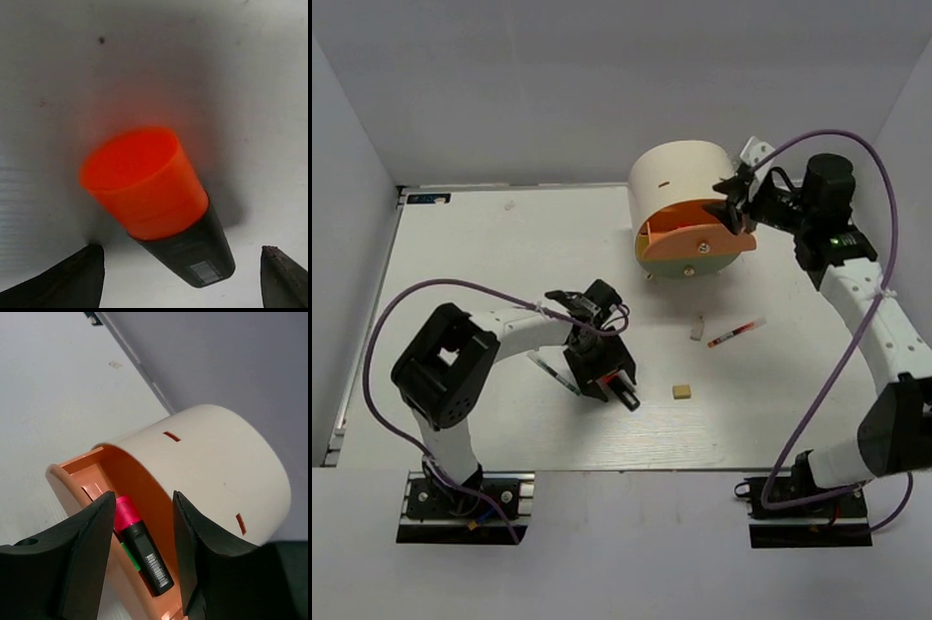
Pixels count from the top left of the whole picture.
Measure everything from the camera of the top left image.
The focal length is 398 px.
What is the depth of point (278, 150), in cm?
12.5
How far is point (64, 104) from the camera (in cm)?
8.7
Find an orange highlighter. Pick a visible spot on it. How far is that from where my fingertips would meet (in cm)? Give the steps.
Where the fingertips would meet: pixel (180, 253), depth ≈ 14.9 cm
Orange highlighter: pixel (157, 205), depth ≈ 10.3 cm
Forward = object depth − fingertip depth = 10.3 − 14.9 = -4.6 cm
Right of the fingertips ≈ -0.4 cm
Down from the fingertips ≈ -1.8 cm
Distance = √(forward² + right² + down²) = √((-4.6)² + (-0.4)² + (-1.8)²) = 5.0 cm
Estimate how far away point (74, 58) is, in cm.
7.8
